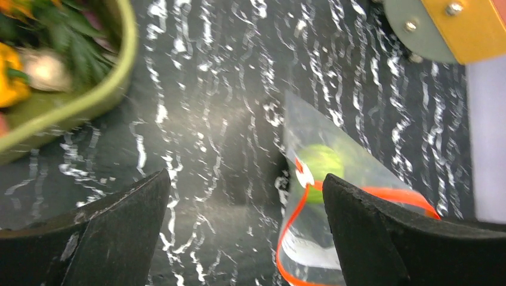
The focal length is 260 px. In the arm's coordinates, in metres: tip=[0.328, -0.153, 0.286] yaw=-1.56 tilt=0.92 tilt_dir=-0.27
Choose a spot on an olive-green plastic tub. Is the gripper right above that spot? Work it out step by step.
Olive-green plastic tub: pixel (45, 116)
Spot straight below the gripper: (189, 157)
Offset right in the picture ≈ -0.133 m
Offset up in the picture ≈ 0.042 m
Picture right, in the arm's axes = (cos(yaw), sin(yaw)) = (cos(-1.56), sin(-1.56)) = (0.011, -1.000)
Picture up, in the arm's axes = (-sin(yaw), cos(yaw)) = (1.000, 0.011)
Move = offset right * picture right + offset up * picture up = -0.133 * (0.011, -1.000) + 0.042 * (1.000, 0.011) = (0.041, 0.133) m
New position = tip + move = (0.328, -0.153) + (0.041, 0.133) = (0.369, -0.020) m
Distance to move = sqrt(0.041^2 + 0.133^2) = 0.139 m
Lined up (within 0.02 m)? 0.139 >= 0.02, so no
